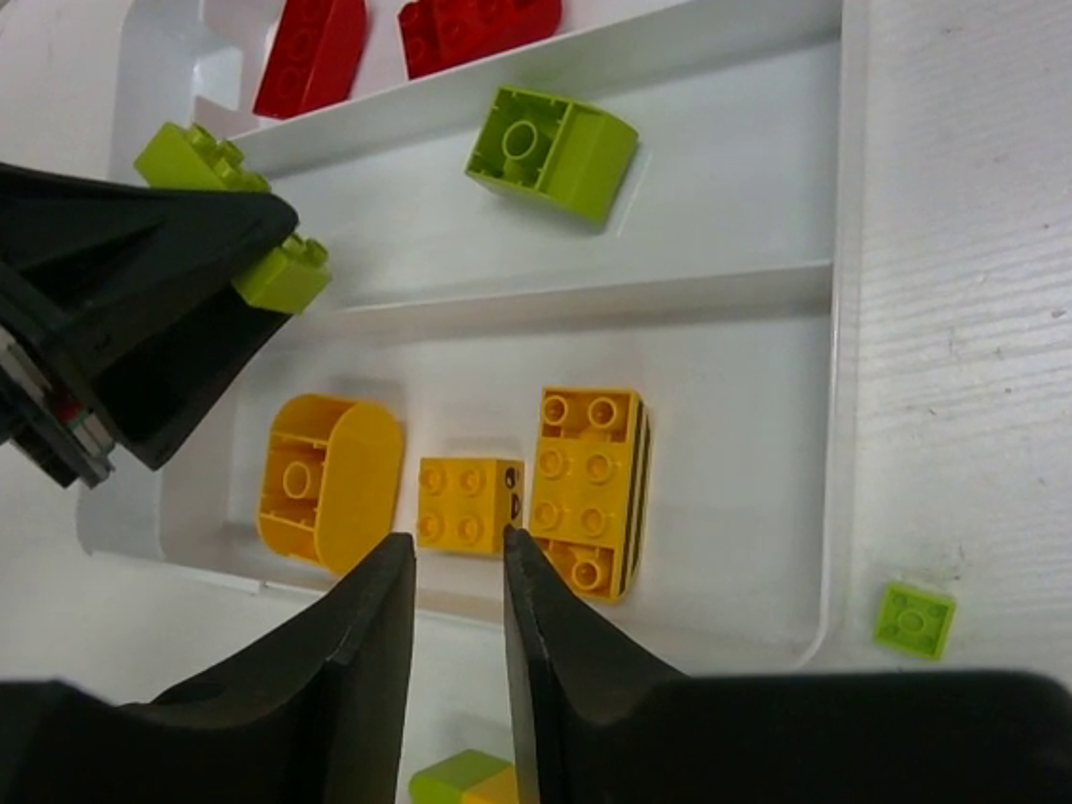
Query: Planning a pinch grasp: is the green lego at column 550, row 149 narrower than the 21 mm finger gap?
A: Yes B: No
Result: B
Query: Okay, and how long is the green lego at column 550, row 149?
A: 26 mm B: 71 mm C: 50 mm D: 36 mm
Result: C
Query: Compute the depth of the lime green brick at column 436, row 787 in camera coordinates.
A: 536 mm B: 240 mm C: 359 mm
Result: B
